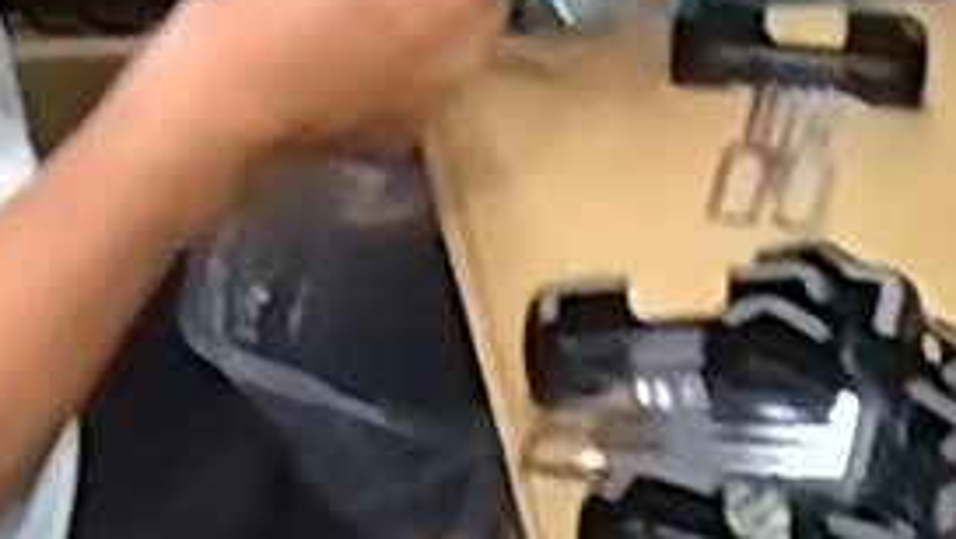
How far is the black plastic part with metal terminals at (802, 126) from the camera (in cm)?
76.1
